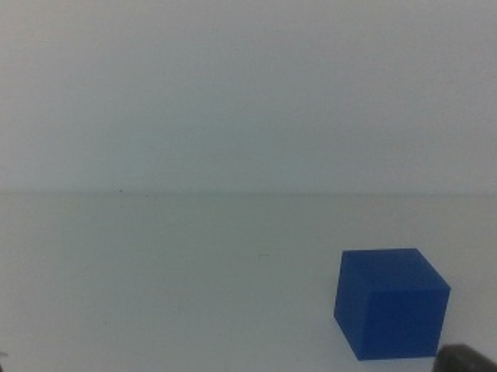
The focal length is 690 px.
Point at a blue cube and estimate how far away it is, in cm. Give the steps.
Position in the image: (391, 302)
Opposite edges: (336, 304), (447, 304)
Apparent size = 447 − 336 = 111 px
Physical size ≈ 6.9 cm
Distance = focal length × physical size ÷ apparent size = 690 × 6.9 ÷ 111 = 42.9 cm
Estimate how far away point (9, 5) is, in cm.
56.4
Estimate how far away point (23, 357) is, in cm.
42.6
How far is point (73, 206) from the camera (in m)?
0.618
